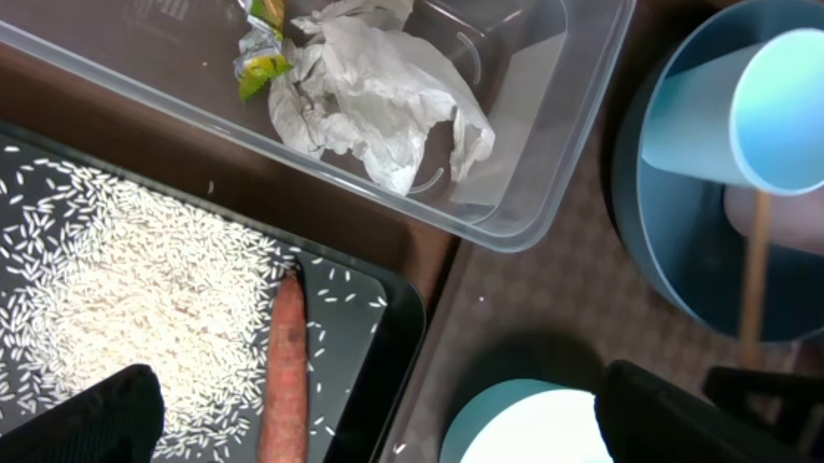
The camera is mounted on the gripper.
Left/right direction to push the cup to the paper near (x=373, y=86): left.
Carrying the cup to the carrot means a horizontal move to the left in the frame.
Which way the cup moves to reach the black tray near (x=363, y=364), left or right in the image: left.
The answer for where the black tray near (x=363, y=364) is vertically in the image relative to the carrot is up.
